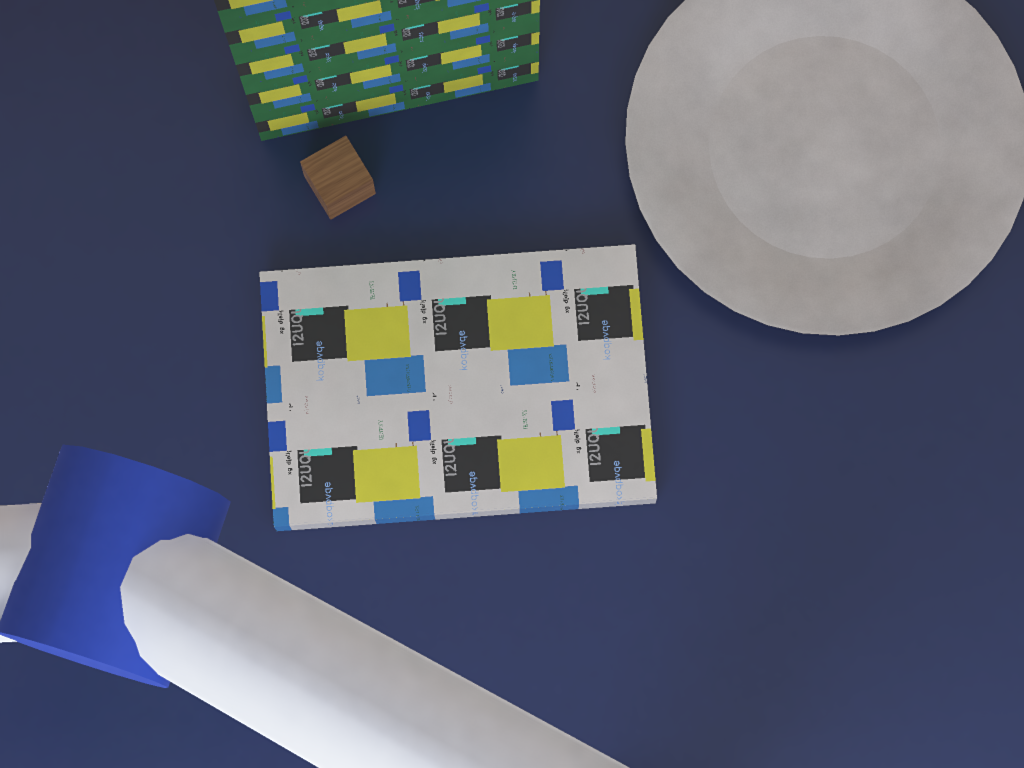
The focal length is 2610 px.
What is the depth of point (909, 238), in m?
1.713
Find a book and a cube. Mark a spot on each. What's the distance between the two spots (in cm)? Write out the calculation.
Book: pixel (456, 388), depth ≈ 167.9 cm
Cube: pixel (338, 177), depth ≈ 169.3 cm
Gap in the image plane ≈ 15.7 cm
Depth gap = 169.3 − 167.9 = 1.4 cm
Straight-line distance = √(gap in the image plane² + depth gap²) = √(15.7² + 1.4²) = 15.8 cm
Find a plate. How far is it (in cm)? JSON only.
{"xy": [827, 155], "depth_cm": 172.7}
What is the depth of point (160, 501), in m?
1.261
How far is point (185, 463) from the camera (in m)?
1.691
